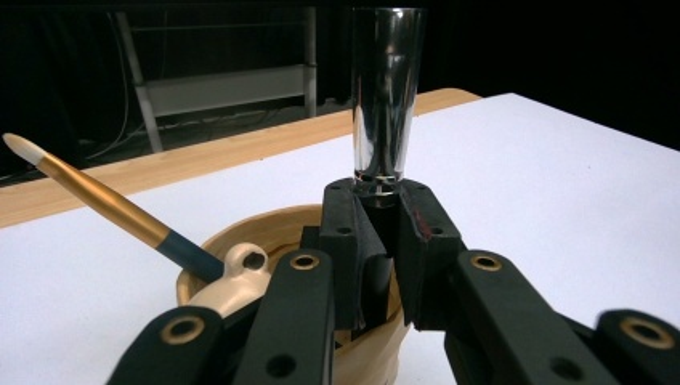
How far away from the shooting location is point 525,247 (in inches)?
9.49

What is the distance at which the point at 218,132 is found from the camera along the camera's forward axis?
1.801m

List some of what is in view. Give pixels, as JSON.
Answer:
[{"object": "blue band", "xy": [191, 255]}, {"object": "shiny tapered metal handle", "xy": [387, 89]}]

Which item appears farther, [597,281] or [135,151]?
[135,151]

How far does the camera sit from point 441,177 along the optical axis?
31.4 centimetres

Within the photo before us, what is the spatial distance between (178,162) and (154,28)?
49.49 inches

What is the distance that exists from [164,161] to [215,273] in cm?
29.1

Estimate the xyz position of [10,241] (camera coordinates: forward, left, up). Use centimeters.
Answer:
(22.3, 21.3, -3.1)

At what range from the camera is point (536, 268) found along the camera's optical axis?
0.739 ft

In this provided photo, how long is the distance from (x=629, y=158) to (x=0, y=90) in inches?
66.83

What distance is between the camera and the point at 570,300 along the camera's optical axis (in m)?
0.206

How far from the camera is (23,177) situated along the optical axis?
139.2cm

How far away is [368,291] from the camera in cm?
9.2

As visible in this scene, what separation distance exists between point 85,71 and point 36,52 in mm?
177

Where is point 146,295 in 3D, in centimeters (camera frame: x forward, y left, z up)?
(19.4, 10.9, -5.8)

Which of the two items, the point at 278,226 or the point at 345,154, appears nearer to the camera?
the point at 278,226

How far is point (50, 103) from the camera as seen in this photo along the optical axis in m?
1.213

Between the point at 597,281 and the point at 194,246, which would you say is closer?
the point at 194,246
